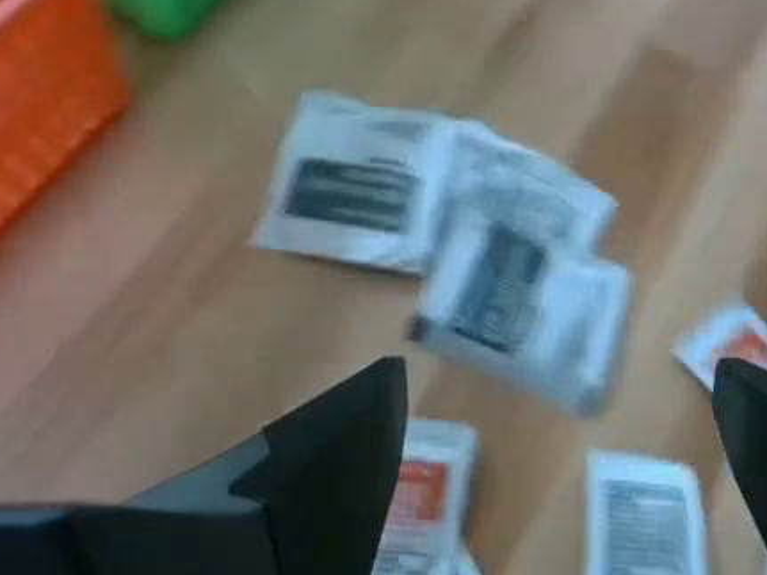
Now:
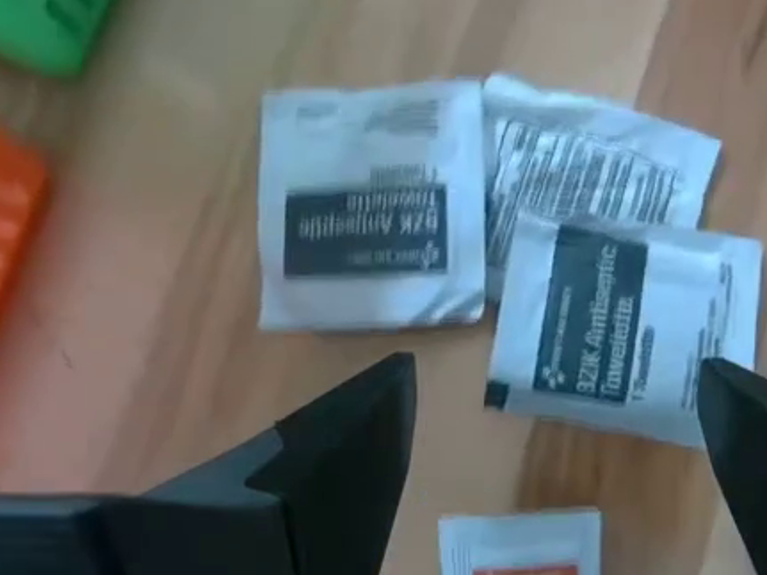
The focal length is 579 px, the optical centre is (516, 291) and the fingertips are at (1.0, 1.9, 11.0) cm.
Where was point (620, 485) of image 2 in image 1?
[492, 413]
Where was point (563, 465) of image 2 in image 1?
[456, 391]
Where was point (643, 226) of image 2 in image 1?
[549, 239]
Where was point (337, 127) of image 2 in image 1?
[352, 124]
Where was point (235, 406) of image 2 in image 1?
[210, 298]
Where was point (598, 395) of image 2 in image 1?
[493, 344]
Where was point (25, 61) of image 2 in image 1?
[148, 17]
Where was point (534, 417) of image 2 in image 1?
[444, 350]
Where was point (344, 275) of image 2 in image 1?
[328, 221]
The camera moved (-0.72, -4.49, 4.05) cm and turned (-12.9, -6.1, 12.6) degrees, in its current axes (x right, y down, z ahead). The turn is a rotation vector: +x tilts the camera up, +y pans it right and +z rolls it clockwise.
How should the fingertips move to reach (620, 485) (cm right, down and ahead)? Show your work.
Match in image 1: (492, 413)
Lens distortion: small
Without the rotation = (492, 413) rotated by (12.9, 6.1, -12.6) degrees = (566, 277)
Shift in y = 277 − 485 = -208 px
Pixels from centre = 277 − 291 = -14 px
Depth = (focal length × move down − pixels from centre × move ahead) ÷ shift = (579 × (-4.49) − (-14) × 4.05) ÷ (-208) = (-2599.71 − (-56.7)) ÷ (-208) = -2543.01 ÷ (-208) = 12.2 cm
Right of the camera = (x − centre x) × depth ÷ focal length = (620 − 516) × 12.2 ÷ 579 = 2.2 cm
Down from the camera = (y − centre y) × depth ÷ focal length = (485 − 291) × 12.2 ÷ 579 = 4.1 cm
From the fingertips = (right, down, depth) − fingertips = (2.2, 4.1, 12.2) − (1.0, 1.9, 11.0) = (1.2, 2.2, 1.2) cm
Would the fingertips close on that exact spot? no
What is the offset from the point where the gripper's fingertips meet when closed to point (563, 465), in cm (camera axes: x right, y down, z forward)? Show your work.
Match in image 1: (456, 391)
Lens distortion: small
Without the rotation = (456, 391) rotated by (12.9, 6.1, -12.6) degrees = (527, 264)
Shift in y = 264 − 465 = -201 px
Pixels from centre = 264 − 291 = -27 px
Depth = (focal length × move down − pixels from centre × move ahead) ÷ shift = (579 × (-4.49) − (-27) × 4.05) ÷ (-201) = (-2599.71 − (-109.35)) ÷ (-201) = -2490.36 ÷ (-201) = 12.4 cm
Right of the camera = (x − centre x) × depth ÷ focal length = (563 − 516) × 12.4 ÷ 579 = 1.0 cm
Down from the camera = (y − centre y) × depth ÷ focal length = (465 − 291) × 12.4 ÷ 579 = 3.7 cm
From the fingertips = (right, down, depth) − fingertips = (1.0, 3.7, 12.4) − (1.0, 1.9, 11.0) = (0.0, 1.8, 1.4) cm
Would the fingertips close on that exact spot? no
